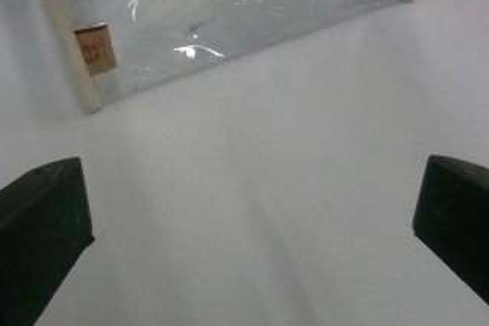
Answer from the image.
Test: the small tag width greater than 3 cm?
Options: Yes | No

No

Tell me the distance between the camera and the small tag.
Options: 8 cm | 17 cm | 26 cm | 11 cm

17 cm

